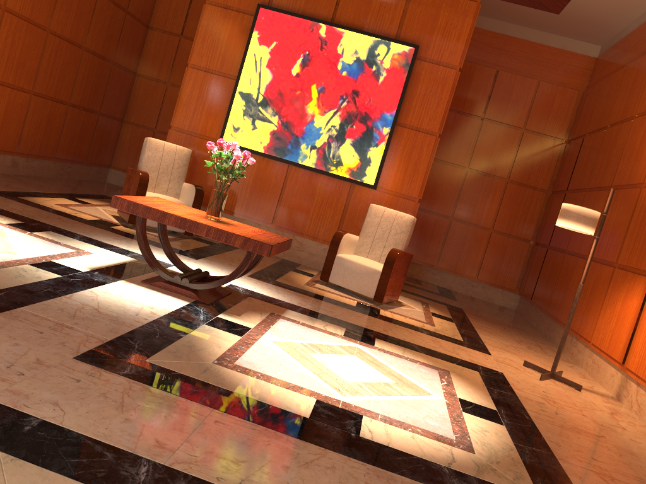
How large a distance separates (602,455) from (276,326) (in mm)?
2094

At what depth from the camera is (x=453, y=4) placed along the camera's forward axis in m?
6.47

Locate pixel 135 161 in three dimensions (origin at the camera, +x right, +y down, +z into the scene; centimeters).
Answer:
(-313, -97, 933)

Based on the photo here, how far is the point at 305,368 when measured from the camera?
3.13m

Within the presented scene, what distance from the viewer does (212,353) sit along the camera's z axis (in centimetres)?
293

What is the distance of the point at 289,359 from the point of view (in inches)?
126

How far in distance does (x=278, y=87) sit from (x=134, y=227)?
7.70ft

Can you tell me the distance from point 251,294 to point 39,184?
3.96m

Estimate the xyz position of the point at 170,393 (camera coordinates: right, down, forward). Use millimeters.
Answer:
(-637, 724, 2326)

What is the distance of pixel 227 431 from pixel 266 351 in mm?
1073

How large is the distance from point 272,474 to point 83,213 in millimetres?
4647

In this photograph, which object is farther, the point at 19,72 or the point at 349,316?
the point at 19,72

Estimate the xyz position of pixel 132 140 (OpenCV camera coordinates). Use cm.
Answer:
(-318, -132, 933)

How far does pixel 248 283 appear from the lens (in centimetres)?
489

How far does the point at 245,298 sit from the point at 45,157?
4.88m

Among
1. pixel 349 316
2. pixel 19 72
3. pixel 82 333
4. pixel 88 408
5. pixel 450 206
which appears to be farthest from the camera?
pixel 450 206

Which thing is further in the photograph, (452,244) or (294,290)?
(452,244)

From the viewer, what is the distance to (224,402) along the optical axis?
2395 mm

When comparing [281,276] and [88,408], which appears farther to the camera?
[281,276]

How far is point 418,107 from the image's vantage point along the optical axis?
258 inches

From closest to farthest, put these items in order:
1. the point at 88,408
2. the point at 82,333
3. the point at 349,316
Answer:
1. the point at 88,408
2. the point at 82,333
3. the point at 349,316

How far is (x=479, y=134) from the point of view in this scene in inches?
338

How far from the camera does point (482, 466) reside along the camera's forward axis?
2.53m
